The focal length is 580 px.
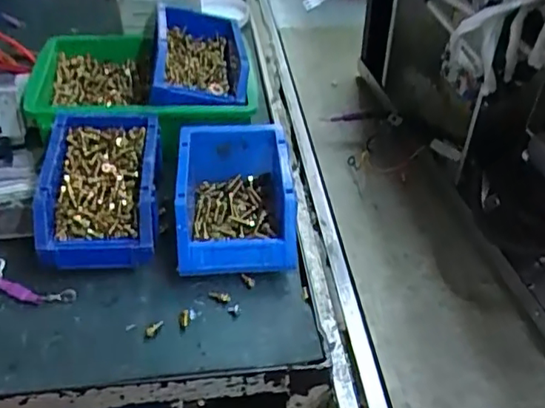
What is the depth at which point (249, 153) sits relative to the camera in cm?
64.0

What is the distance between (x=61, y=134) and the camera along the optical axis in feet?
1.921

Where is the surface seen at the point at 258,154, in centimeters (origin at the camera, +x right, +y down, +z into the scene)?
(-1.6, -5.5, 64.4)

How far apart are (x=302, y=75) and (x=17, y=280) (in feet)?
1.843

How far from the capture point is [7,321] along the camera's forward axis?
50.5 cm

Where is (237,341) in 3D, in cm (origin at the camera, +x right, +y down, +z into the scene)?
(-3.0, 11.9, 50.0)

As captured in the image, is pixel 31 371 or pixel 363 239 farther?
pixel 363 239

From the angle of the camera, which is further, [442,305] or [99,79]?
[99,79]

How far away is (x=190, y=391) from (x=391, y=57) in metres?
0.534

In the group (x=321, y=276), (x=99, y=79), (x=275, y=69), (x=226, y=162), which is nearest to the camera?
(x=321, y=276)

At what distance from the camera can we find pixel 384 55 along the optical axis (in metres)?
0.833

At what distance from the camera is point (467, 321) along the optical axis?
543mm

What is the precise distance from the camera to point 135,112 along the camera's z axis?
2.025ft

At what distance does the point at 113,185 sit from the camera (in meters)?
0.563

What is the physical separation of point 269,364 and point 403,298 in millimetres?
163

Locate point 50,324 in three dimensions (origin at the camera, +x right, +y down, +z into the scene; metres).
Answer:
(-0.192, 0.104, 0.507)

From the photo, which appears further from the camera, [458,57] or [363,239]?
[363,239]

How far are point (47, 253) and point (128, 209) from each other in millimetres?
80

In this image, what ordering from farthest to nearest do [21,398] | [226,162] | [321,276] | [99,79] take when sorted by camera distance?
[99,79]
[226,162]
[321,276]
[21,398]

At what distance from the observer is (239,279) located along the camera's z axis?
0.543 metres

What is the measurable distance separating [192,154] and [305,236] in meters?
0.150

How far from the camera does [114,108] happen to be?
2.057 feet

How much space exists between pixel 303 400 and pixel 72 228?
25.9 cm
